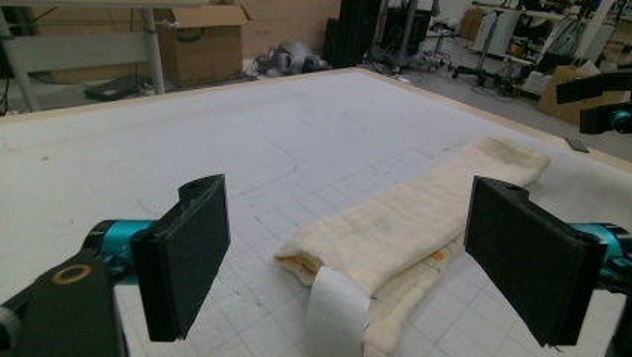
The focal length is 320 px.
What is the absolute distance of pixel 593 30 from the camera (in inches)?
101.57

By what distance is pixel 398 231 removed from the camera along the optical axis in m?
0.223

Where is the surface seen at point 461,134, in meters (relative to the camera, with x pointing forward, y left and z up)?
(0.425, -0.194, 0.056)

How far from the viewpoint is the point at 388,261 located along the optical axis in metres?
0.197

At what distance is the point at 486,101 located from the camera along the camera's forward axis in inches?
108.86

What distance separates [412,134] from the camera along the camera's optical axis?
1.337 ft

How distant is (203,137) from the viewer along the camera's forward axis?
13.42 inches

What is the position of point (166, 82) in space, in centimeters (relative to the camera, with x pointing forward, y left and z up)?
(228.8, 105.8, 67.6)

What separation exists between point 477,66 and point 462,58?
1.594ft

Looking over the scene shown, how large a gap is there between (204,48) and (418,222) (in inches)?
92.84

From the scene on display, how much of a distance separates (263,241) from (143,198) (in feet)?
0.341

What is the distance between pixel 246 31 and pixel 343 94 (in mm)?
2587

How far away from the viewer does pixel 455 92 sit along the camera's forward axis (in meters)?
2.905

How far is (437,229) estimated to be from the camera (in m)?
0.223

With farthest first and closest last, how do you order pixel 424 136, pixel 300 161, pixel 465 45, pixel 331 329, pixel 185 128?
1. pixel 465 45
2. pixel 424 136
3. pixel 185 128
4. pixel 300 161
5. pixel 331 329

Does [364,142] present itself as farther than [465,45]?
No

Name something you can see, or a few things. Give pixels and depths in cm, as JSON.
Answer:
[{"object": "white label", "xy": [336, 313], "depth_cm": 15.0}, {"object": "cloth", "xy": [418, 223], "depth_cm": 22.9}]

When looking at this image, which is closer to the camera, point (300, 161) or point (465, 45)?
point (300, 161)
